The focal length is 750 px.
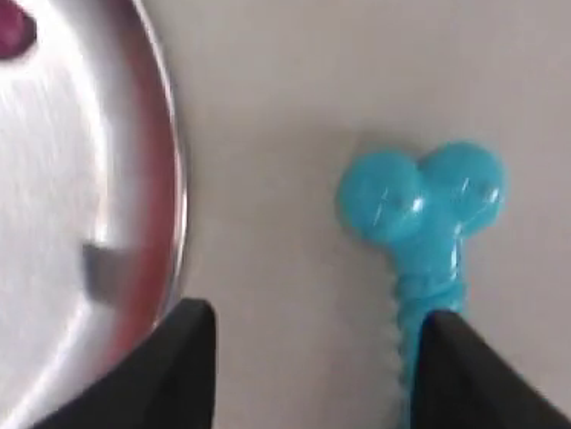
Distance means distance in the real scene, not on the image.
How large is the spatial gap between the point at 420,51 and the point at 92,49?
0.120 m

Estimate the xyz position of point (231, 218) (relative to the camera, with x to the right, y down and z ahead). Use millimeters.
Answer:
(-19, 1, 272)

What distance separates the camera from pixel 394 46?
280 mm

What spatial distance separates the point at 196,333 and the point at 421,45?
0.673 ft

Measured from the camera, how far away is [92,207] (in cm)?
25.7

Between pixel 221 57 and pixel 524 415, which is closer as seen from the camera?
pixel 524 415

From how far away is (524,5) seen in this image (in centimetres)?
29.1

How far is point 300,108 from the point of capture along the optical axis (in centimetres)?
27.5

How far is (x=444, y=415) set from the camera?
3.99 inches

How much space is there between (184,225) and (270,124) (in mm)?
48

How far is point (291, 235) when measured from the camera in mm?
279

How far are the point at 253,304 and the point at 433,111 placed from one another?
100 millimetres

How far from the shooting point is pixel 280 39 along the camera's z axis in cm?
27.0

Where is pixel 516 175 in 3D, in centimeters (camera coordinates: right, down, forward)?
(9.2, -1.6, 29.9)

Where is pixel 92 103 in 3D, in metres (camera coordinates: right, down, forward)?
(-0.065, -0.037, 0.253)

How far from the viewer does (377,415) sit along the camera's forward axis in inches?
11.43

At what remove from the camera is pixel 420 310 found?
0.271 m

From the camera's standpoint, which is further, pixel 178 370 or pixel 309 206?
pixel 309 206

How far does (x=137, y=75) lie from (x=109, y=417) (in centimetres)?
18.7

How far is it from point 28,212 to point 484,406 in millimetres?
198

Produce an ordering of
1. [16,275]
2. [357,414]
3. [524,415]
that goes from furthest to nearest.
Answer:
1. [357,414]
2. [16,275]
3. [524,415]

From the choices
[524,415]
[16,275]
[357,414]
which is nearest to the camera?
[524,415]
